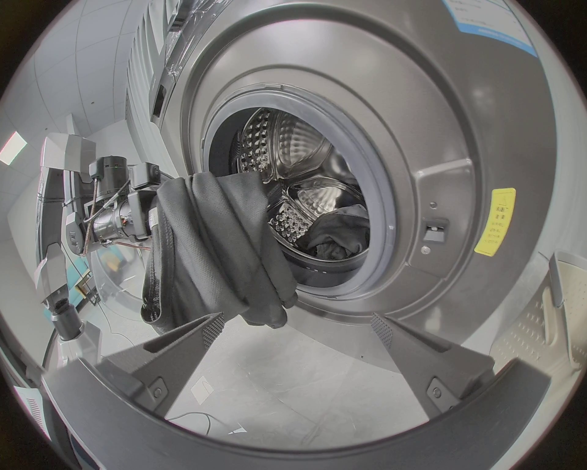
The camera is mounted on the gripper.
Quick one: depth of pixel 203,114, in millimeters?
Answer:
177 mm
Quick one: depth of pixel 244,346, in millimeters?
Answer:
531 mm
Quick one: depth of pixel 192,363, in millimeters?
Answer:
60 mm
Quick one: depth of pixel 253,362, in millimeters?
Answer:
465 mm
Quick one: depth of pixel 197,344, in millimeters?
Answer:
66 mm
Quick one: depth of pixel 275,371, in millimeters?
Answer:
425 mm
